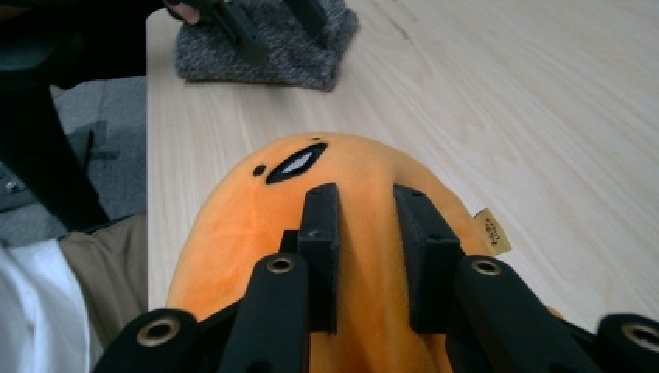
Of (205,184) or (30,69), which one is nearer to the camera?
(205,184)

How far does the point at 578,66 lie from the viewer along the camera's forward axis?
0.299 m

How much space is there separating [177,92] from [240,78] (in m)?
0.063

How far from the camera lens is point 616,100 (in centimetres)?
27.0

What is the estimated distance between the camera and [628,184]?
222 mm

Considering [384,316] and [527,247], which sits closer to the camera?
[384,316]

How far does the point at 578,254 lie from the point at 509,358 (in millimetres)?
192

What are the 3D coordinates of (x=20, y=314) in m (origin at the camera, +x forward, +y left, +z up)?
(0.251, 0.230, -0.096)

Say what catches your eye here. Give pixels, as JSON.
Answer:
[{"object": "stitched black eye", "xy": [260, 170]}]

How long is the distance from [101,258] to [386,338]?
31.7 centimetres

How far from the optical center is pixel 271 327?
53 mm

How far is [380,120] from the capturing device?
0.907 ft

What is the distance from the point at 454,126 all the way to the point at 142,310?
0.306 metres

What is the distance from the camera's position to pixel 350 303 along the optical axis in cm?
7.9

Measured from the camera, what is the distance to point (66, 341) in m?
0.251

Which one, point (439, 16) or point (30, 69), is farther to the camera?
point (439, 16)

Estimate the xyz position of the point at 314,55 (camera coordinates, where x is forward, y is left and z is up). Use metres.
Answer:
(0.294, 0.013, 0.114)

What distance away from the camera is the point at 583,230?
0.205 m
